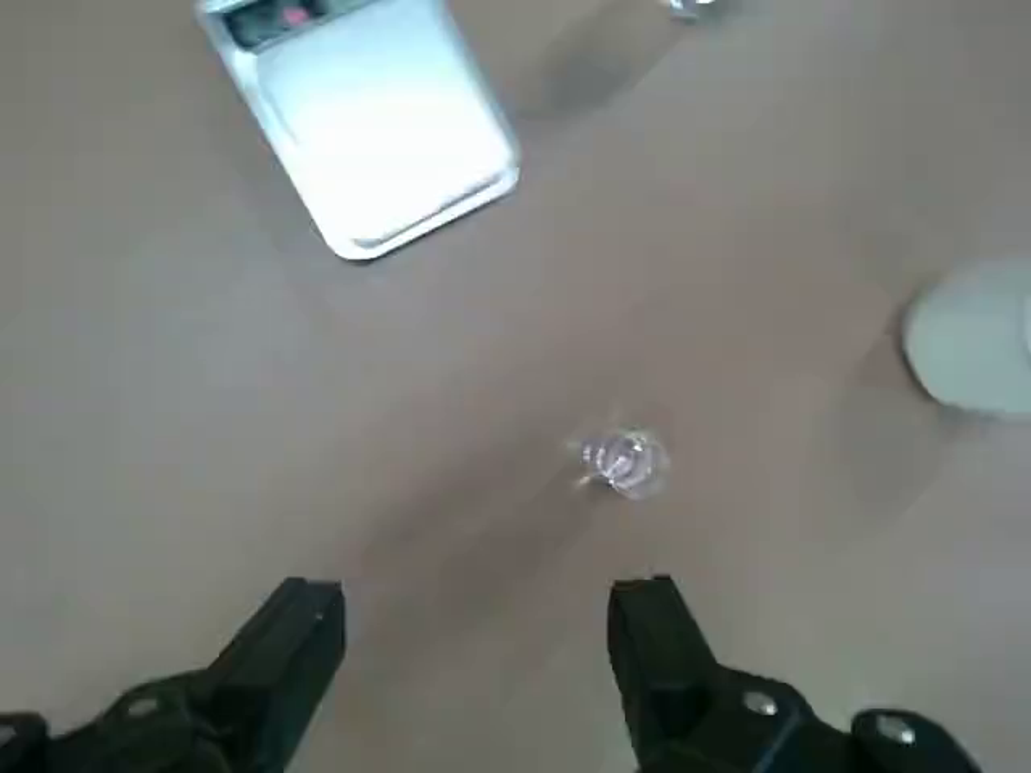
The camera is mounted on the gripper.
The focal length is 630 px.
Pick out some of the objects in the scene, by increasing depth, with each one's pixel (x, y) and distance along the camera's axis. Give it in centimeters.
silver digital pocket scale: [380, 116], 43.7 cm
clear plastic push pin: [632, 462], 53.0 cm
white round object: [967, 338], 53.2 cm

